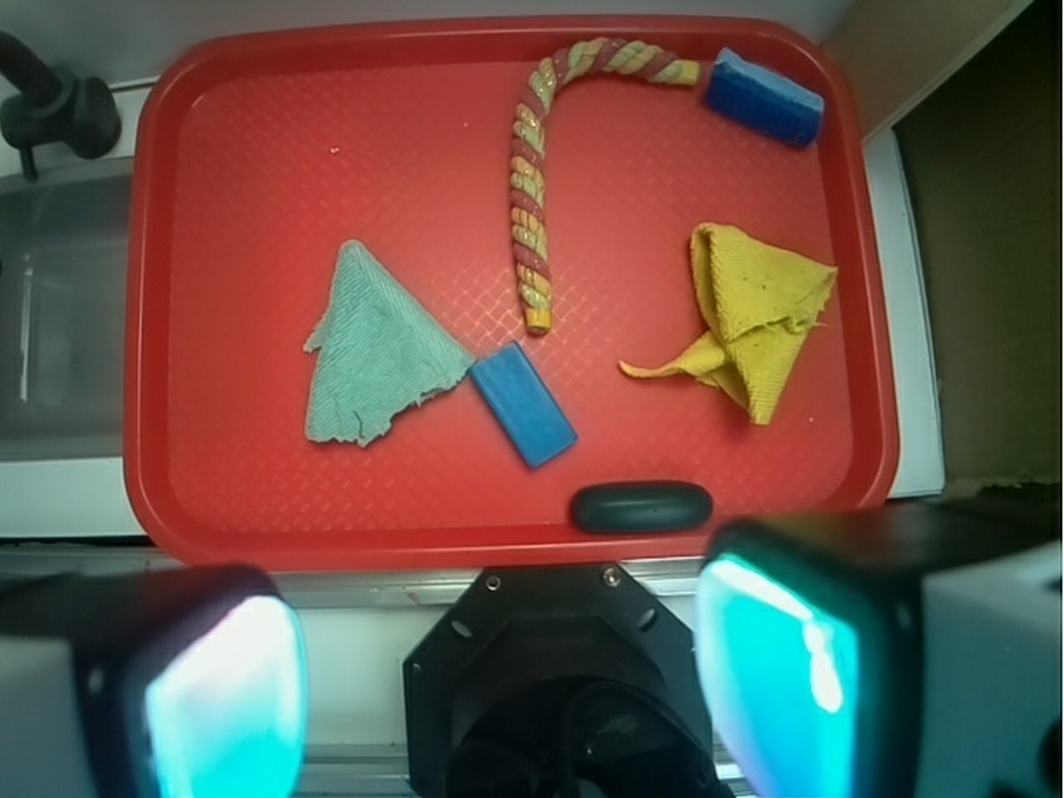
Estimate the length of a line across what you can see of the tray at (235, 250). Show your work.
Actual span ~ 40.7 cm
Edge pixels: (126, 304), (879, 281)
Apparent span = sqrt((879 - 126)**2 + (304 - 281)**2) = 753 px
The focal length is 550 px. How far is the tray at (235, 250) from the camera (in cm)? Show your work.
Depth = focal length * actual span / apparent span = 550 * 40.7 / 753 = 29.7 cm
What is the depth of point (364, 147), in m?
0.30
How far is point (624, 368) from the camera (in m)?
0.29
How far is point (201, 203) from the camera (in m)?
0.30
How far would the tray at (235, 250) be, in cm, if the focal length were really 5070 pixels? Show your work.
Depth = focal length * actual span / apparent span = 5070 * 40.7 / 753 = 274.0 cm
